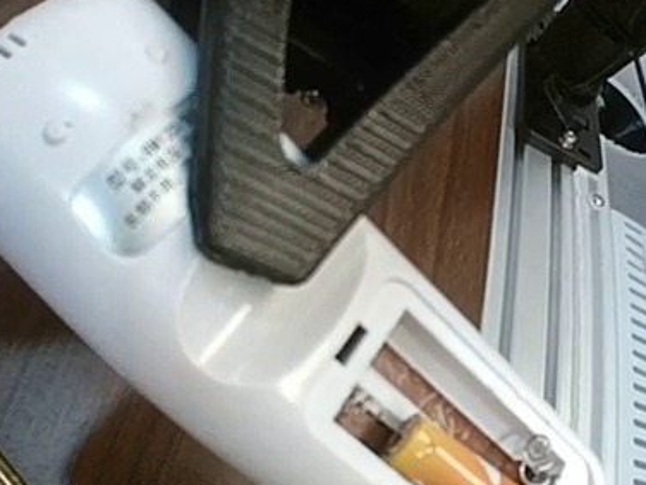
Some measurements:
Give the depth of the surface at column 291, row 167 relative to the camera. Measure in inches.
About 2.9 in
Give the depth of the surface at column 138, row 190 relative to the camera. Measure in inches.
About 2.8 in
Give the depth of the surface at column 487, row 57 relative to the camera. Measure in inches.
About 3.4 in
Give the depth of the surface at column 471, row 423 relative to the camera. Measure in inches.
About 3.7 in
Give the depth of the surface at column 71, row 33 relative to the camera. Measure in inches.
About 2.8 in
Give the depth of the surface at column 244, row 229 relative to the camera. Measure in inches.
About 2.8 in
